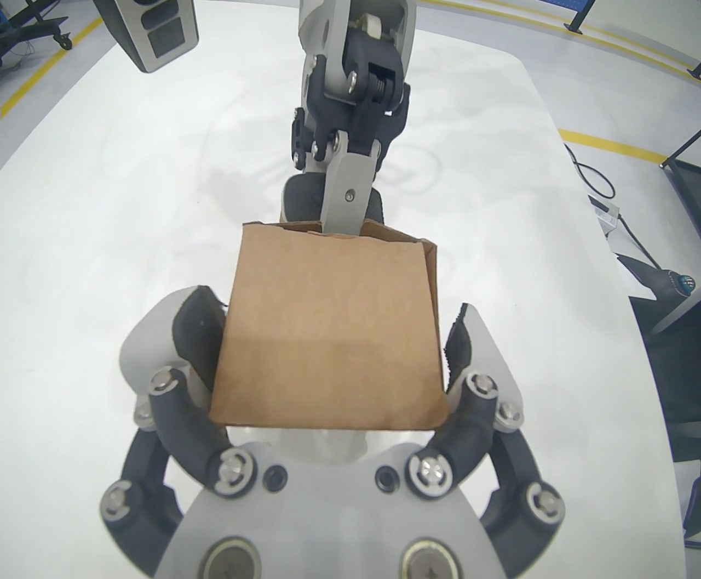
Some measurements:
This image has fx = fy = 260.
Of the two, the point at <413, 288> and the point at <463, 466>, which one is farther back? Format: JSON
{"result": "point at <413, 288>"}
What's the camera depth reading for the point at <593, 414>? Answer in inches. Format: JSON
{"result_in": 6.8}
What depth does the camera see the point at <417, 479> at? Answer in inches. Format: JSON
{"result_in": 2.2}
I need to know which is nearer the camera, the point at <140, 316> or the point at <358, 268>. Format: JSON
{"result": "point at <358, 268>"}
